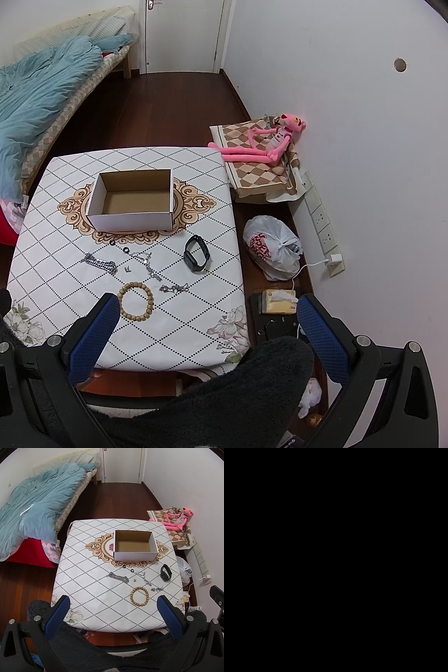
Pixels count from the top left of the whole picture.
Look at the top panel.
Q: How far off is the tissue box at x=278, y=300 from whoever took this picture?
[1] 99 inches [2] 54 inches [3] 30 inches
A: [3]
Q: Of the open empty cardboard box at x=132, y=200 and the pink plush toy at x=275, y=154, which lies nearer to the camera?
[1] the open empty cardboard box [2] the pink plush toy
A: [1]
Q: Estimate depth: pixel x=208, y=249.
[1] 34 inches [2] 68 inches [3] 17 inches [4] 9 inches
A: [3]
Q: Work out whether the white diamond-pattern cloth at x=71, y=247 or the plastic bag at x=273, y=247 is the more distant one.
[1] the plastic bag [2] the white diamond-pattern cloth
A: [1]
